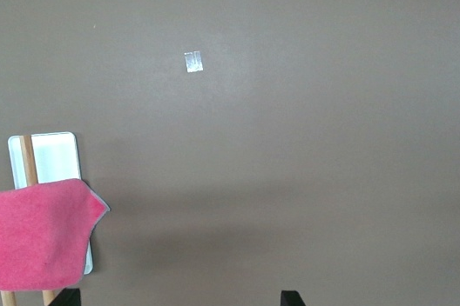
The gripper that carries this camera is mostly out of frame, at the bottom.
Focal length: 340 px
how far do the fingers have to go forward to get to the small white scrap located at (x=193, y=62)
About 15.0 inches along the axis.

